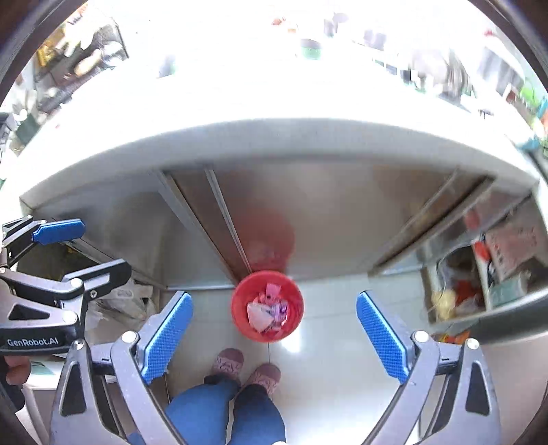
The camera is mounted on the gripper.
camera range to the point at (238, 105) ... 15.1 cm
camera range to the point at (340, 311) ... 75.9 cm
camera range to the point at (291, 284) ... 62.1 cm
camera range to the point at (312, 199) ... 29.1 cm
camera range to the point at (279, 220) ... 34.6 cm
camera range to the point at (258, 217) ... 32.9 cm
